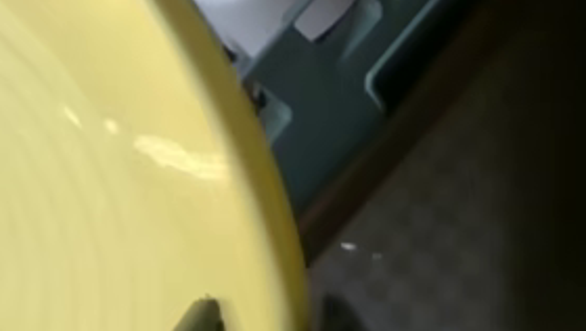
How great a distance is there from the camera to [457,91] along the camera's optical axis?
365 millimetres

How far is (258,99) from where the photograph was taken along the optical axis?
340mm

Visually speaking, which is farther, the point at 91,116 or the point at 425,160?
the point at 425,160

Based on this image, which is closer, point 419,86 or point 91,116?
point 91,116

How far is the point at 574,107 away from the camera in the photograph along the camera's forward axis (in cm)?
32.9

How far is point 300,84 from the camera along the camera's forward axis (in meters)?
0.340

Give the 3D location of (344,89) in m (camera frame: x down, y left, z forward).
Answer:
(-0.041, -0.027, 0.358)

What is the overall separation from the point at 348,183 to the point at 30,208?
26.5 cm

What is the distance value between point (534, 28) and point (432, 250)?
0.414 feet

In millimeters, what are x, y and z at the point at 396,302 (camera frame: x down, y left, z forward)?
(67, -51, 346)

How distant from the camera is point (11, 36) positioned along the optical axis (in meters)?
0.119

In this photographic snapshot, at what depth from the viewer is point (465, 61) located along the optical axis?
0.368 metres

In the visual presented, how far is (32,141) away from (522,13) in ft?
0.980

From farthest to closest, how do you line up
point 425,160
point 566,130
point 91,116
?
1. point 425,160
2. point 566,130
3. point 91,116

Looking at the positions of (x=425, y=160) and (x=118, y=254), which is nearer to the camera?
(x=118, y=254)

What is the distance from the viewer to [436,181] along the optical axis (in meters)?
0.355

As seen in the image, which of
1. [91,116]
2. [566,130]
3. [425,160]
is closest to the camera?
[91,116]

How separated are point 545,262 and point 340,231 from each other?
10.8cm

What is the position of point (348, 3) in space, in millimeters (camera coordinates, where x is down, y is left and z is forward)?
(-79, -27, 328)

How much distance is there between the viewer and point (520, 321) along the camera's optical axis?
0.312 meters

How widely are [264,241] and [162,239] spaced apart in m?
0.039

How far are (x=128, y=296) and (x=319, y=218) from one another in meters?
0.265

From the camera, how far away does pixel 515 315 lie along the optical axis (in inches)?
12.33
